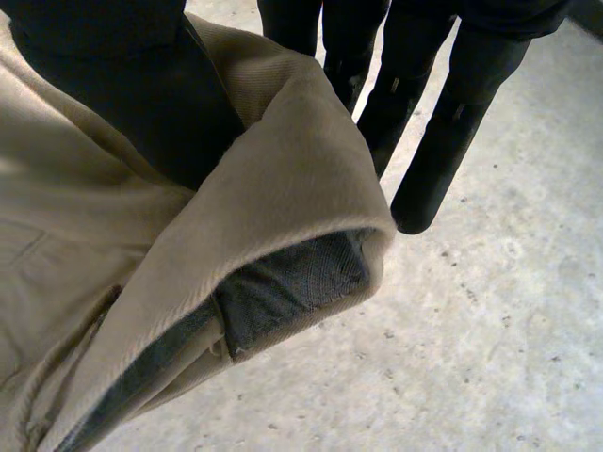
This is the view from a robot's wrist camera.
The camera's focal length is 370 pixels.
Question: How far does point 203,426 lie from the point of view of this shot? I need it in mm. Just the number.
Answer: 473

Question: How far does point 464,228 lie from the point of view of this shot? I need it in mm. Just the number.
Answer: 688

Question: How far does point 295,338 lie from the point of view of this shot? I need it in mm. Just the number.
Answer: 541

Question: How far does point 343,328 lie from the point of view of this shot? I need it in mm. Just the number.
Answer: 564

Question: How far does point 402,429 lie from the point of view of this shot? I need it in mm. Just the number.
Answer: 523

Question: How far does point 471,308 lie from the point of view of this shot? I need it in mm. Just the number.
Answer: 624

Question: Estimate depth: point 546,379. I need it in mm. Just the number.
Answer: 603

